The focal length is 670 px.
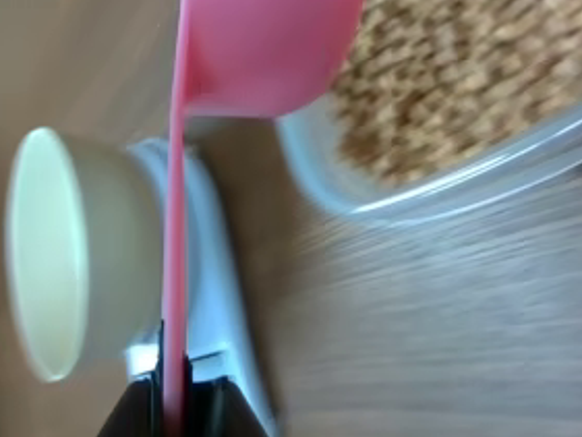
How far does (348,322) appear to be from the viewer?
0.350 metres

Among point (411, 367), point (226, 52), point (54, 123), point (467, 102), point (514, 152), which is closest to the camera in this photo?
point (226, 52)

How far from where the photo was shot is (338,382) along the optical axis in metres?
0.360

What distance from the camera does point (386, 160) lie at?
0.785 ft

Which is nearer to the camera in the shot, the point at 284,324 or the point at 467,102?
the point at 467,102

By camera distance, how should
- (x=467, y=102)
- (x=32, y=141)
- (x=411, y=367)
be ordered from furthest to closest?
(x=32, y=141), (x=411, y=367), (x=467, y=102)

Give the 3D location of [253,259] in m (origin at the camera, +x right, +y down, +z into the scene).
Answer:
(-0.024, 0.025, 0.415)

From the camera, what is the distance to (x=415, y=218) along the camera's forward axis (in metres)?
0.219

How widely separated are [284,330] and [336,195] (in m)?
0.171

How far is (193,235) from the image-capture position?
421 mm

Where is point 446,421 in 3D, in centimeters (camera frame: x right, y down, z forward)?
(6.4, 8.5, 30.5)

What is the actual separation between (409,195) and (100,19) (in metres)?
0.476

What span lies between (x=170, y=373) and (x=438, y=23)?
176 millimetres

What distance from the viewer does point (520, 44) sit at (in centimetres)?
21.2

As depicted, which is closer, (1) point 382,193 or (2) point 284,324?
(1) point 382,193

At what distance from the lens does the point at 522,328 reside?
0.893 ft

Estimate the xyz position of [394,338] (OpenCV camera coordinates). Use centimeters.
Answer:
(4.6, 5.5, 32.6)

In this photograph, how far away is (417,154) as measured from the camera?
233 mm

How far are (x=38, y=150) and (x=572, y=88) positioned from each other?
1.185ft

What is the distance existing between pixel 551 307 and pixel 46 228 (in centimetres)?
36.9

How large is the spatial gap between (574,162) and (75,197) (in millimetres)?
272

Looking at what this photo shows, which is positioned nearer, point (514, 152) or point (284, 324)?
point (514, 152)

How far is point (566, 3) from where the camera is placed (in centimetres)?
20.5
